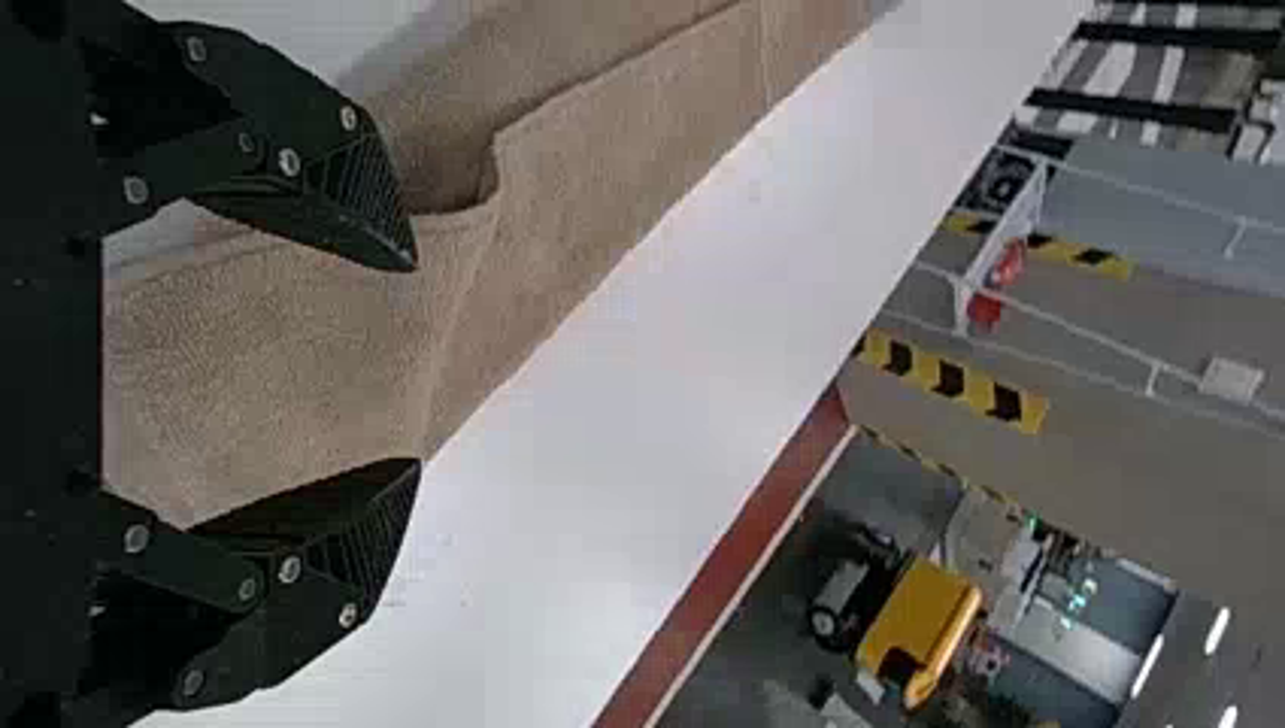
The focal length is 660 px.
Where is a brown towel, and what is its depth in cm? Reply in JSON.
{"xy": [301, 365], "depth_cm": 28.2}
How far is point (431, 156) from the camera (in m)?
0.29
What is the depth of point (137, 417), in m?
0.25
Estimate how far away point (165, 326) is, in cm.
24.6
